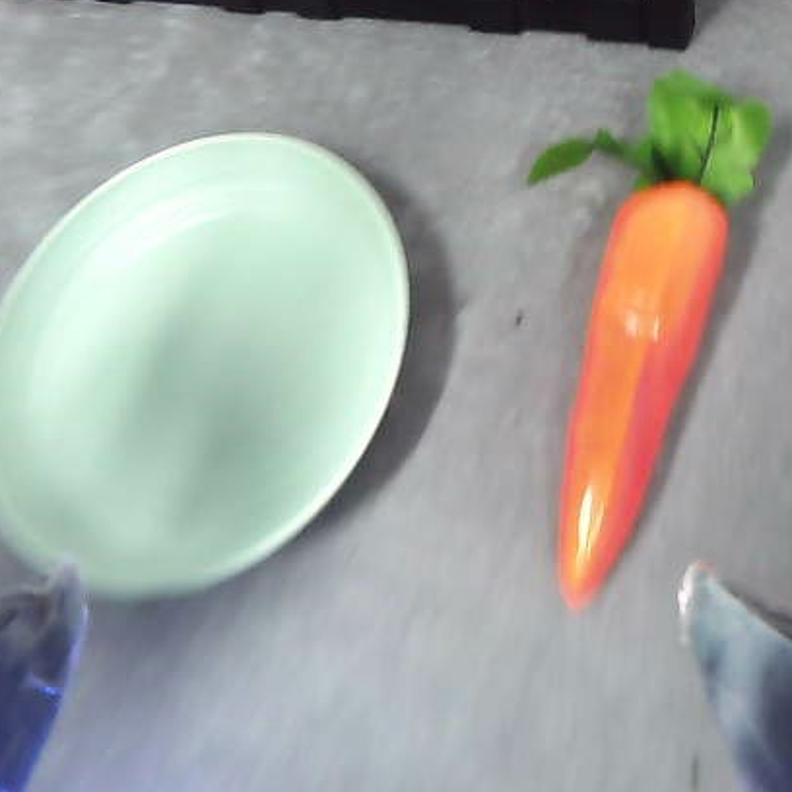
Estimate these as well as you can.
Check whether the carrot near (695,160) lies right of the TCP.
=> yep
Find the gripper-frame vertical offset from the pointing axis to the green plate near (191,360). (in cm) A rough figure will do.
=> down: 4 centimetres
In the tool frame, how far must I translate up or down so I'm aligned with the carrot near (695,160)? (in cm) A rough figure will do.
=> up: 5 centimetres
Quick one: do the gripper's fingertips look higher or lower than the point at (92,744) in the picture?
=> higher
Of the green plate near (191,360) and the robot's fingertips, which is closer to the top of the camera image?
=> the green plate near (191,360)
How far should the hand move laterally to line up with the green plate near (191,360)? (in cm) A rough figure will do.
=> left: 9 centimetres
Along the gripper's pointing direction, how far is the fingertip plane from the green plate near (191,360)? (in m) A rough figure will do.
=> 0.25 metres
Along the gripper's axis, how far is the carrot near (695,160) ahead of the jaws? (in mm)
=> 199 millimetres
